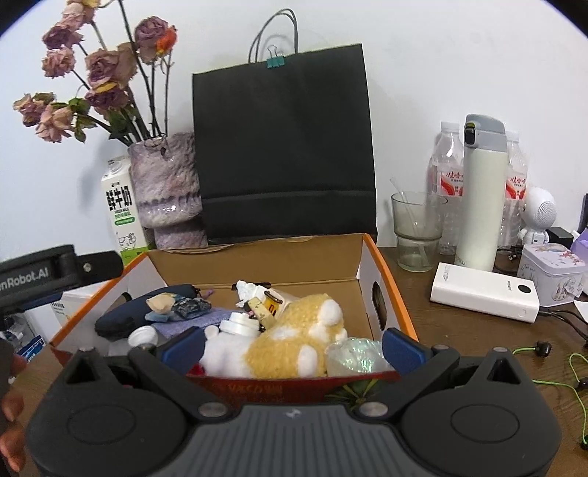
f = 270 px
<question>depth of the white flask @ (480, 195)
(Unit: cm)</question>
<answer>28 centimetres</answer>
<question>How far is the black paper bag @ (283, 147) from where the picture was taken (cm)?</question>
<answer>35 centimetres</answer>
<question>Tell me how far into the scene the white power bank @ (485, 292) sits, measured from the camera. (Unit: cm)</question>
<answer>27 centimetres</answer>
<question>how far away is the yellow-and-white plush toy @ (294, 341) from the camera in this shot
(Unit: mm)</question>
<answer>185 millimetres</answer>
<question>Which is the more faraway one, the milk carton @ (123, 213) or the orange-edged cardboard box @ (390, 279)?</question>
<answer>the milk carton</answer>
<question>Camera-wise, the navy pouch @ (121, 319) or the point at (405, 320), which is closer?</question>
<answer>the point at (405, 320)</answer>
